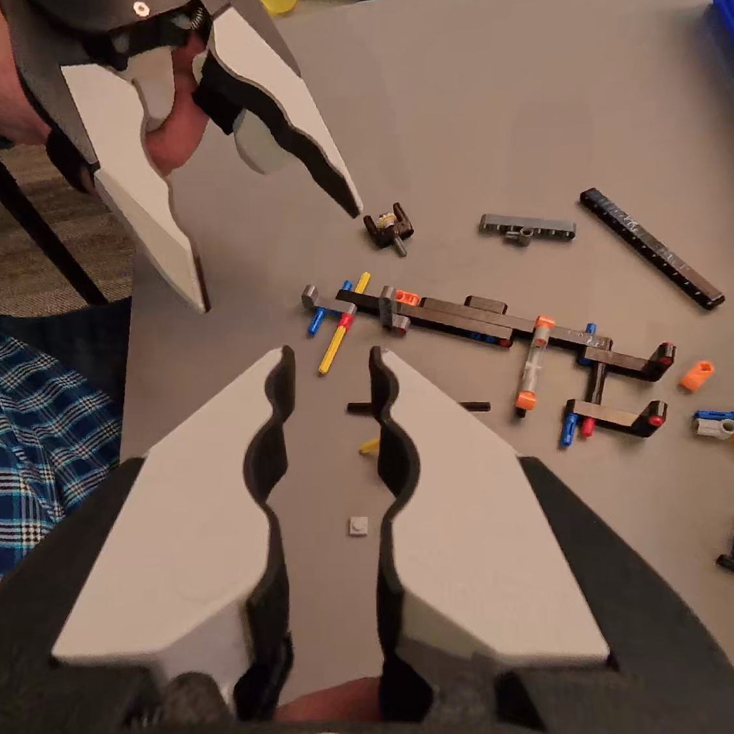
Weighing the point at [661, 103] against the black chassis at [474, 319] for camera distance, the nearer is the black chassis at [474, 319].
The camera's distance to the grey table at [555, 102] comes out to 39.8 cm.
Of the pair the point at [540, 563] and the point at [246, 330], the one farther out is the point at [246, 330].
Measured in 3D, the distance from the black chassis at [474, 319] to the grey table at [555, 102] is 20.4 cm.
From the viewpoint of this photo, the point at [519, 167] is 36.7 cm away.
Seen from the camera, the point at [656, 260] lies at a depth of 31.2 cm.
